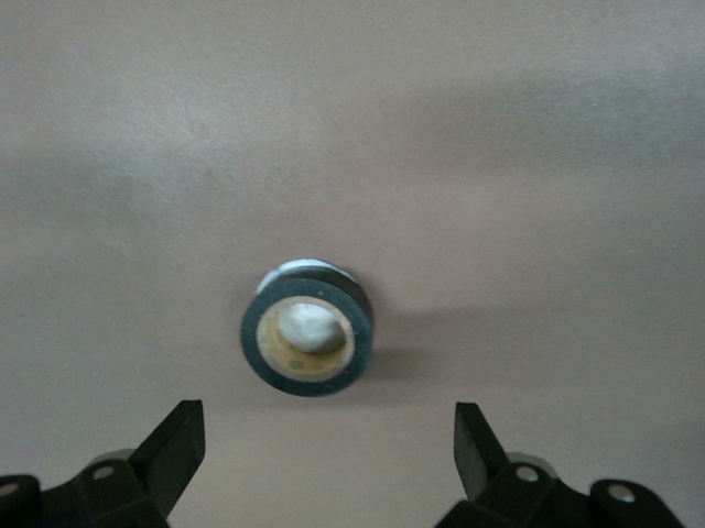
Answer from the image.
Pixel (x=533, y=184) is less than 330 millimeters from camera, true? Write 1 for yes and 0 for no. 1
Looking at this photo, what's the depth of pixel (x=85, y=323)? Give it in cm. 19.3
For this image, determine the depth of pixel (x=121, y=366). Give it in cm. 19.8
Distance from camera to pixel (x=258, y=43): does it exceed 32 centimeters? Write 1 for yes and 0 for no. 0
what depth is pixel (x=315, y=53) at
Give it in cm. 15.1
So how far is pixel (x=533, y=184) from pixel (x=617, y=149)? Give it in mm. 30
